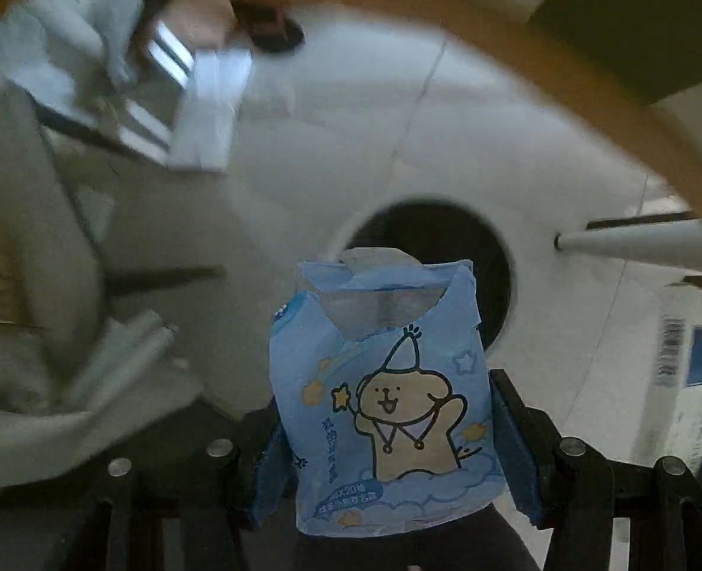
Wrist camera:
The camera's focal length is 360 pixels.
From the camera's point of view, is the point at (542, 5) more than 0.06 meters away?
A) Yes B) No
A
camera to the point at (158, 155) distance pls
A) 0.202 meters B) 0.453 meters C) 0.302 meters D) 0.678 meters
D
The point at (452, 124): less than 0.5 meters from camera?
A) No B) Yes
A
Distance from the point at (689, 292) to the point at (452, 124)?
A) 0.513 meters B) 1.294 meters C) 0.323 meters D) 0.815 meters
D
What's the distance to the point at (163, 162) from the camera position?
A) 0.687 meters B) 0.306 meters C) 0.204 meters D) 0.459 meters
A
how far apart the point at (542, 5) and the point at (158, 155)
A) 0.786 meters B) 0.470 meters
A
Can you tell me which is farther away, the point at (681, 311) or the point at (243, 515)?
A) the point at (243, 515) B) the point at (681, 311)
B
